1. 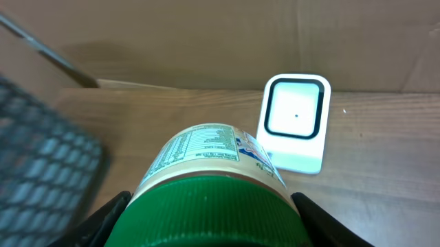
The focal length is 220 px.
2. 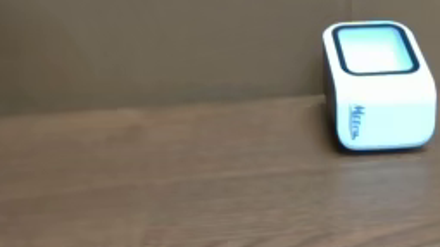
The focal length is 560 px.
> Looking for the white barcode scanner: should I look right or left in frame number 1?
right
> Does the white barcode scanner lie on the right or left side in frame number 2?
right
